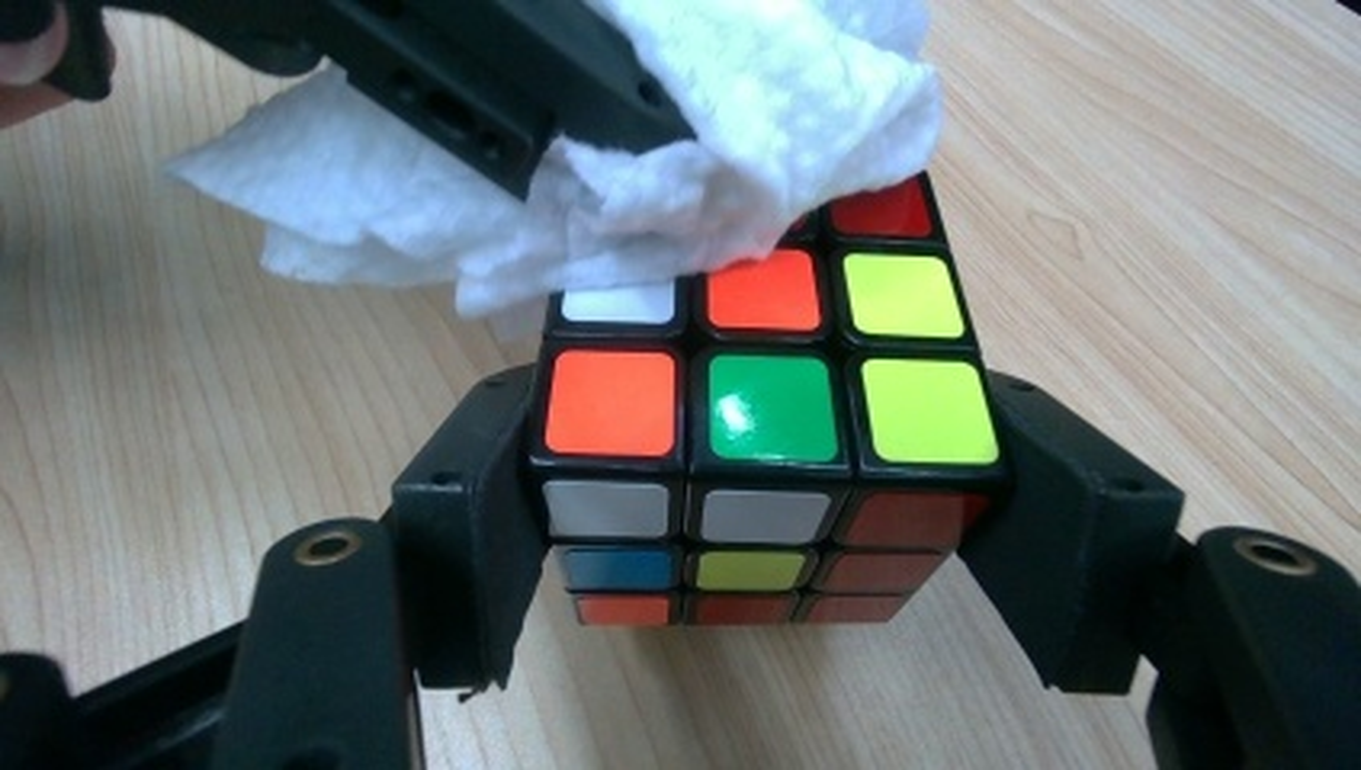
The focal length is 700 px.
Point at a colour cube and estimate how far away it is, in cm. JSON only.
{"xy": [768, 463], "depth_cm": 7.1}
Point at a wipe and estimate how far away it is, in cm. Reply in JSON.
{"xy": [797, 78], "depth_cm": 7.3}
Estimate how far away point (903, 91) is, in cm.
7.9
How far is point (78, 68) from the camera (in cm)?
8.3
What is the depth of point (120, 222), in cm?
19.5
